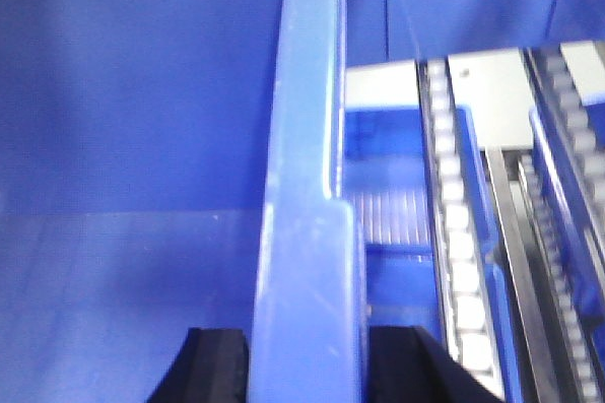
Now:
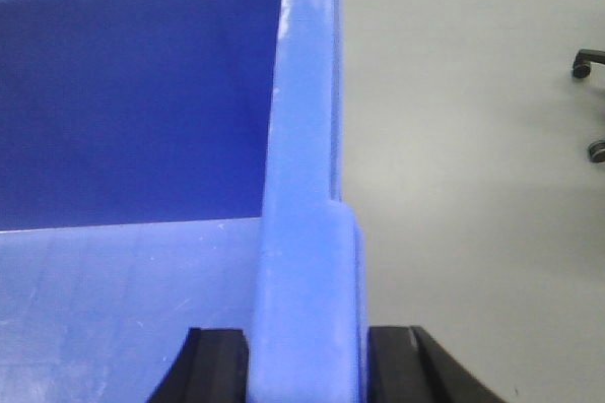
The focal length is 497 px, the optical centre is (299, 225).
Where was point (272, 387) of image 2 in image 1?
moved
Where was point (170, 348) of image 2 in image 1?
hidden
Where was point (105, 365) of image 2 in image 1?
[120, 389]
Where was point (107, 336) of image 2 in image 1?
[123, 357]
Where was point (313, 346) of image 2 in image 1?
moved
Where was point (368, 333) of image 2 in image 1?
on the gripper
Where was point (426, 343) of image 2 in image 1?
on the gripper
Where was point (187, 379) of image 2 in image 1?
on the gripper
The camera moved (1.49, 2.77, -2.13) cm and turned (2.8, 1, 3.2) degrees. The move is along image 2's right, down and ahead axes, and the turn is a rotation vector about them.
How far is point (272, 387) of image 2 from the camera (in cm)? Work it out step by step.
Match in image 1: it moved, so can't triangulate
Depth by eye ≈ 10.4 cm
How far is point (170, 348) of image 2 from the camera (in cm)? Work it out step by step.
Match in image 1: hidden, so can't triangulate
Depth by eye ≈ 29.6 cm
